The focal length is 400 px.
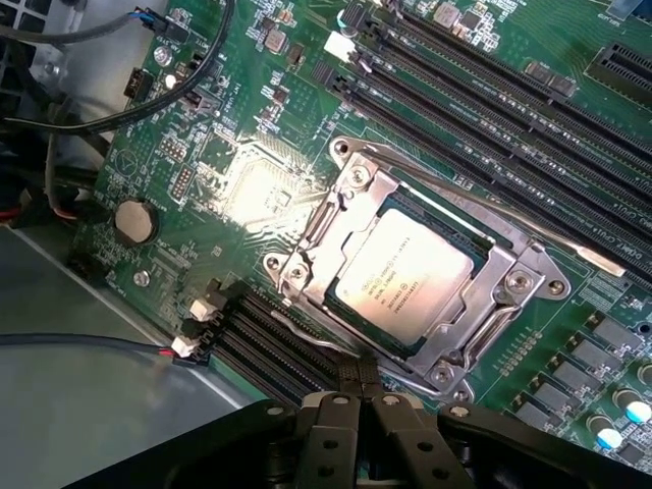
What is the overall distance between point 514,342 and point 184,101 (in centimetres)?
15.5

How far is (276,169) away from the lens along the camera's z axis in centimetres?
16.2

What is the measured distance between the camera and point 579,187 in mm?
129

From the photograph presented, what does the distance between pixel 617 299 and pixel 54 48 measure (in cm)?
26.5

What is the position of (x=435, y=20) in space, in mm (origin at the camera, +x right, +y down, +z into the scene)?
(37, -78, 136)

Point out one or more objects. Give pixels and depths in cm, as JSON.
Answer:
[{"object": "cpu", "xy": [405, 276], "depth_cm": 14.7}]

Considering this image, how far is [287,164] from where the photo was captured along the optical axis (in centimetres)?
16.0

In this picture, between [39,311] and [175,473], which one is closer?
[175,473]

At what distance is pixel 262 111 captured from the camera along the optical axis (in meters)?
0.159

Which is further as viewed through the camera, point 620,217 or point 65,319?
point 65,319

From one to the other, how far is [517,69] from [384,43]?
0.045 m

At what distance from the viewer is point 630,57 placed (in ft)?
0.379

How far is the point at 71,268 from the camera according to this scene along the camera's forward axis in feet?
0.622

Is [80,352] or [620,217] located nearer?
[620,217]

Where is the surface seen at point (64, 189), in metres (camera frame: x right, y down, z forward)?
(-0.110, -0.025, 0.168)

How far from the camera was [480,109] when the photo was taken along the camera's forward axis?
0.135m

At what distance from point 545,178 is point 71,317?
195mm

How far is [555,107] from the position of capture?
5.07 inches
